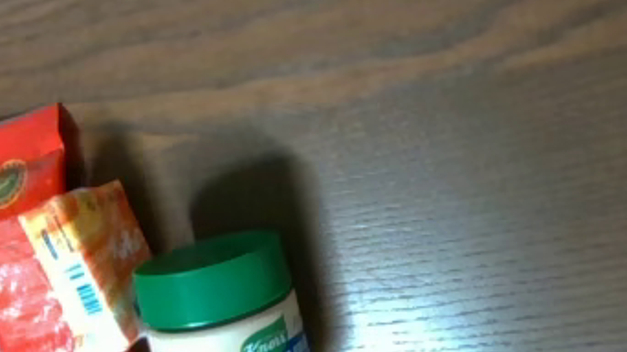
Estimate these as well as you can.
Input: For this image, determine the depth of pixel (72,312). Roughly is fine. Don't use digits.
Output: twenty-six centimetres
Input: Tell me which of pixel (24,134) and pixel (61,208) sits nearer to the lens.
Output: pixel (61,208)
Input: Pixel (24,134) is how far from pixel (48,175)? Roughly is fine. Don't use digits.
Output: three centimetres
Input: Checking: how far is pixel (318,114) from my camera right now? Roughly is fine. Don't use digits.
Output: twenty-seven centimetres
